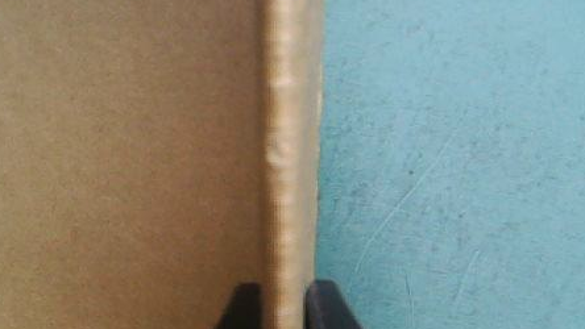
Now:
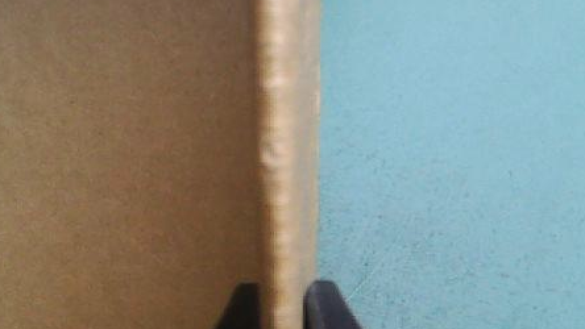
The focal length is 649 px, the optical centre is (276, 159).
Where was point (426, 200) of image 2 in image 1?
[489, 83]
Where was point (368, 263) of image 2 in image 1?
[413, 170]
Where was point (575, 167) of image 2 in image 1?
out of view
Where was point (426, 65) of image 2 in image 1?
out of view
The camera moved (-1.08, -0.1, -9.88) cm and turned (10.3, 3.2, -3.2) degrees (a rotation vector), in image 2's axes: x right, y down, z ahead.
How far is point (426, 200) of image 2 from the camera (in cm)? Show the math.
Same point in image 1: (489, 83)
Lens distortion: small
Without the rotation = (489, 83) rotated by (-10.3, -3.2, 3.2) degrees = (449, 211)
Parallax in x = 449 - 426 = 23 px
Pixels from centre = 449 - 276 = 173 px
Depth = (focal length * move right - pixels from centre * move ahead) / parallax = (649 * (-1.08) - 173 * (-9.88)) / 23 = (-700.92 - (-1709.24)) / 23 = 1008.32 / 23 = 43.8 cm
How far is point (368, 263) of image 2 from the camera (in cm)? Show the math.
Same point in image 1: (413, 170)
Lens distortion: small
Without the rotation = (413, 170) rotated by (-10.3, -3.2, 3.2) degrees = (374, 294)
Parallax in y = 294 - 263 = 31 px
Pixels from centre = 294 - 159 = 135 px
Depth = (focal length * move down - pixels from centre * move ahead) / parallax = (649 * (-0.1) - 135 * (-9.88)) / 31 = (-64.9 - (-1333.8)) / 31 = 1268.9 / 31 = 40.9 cm
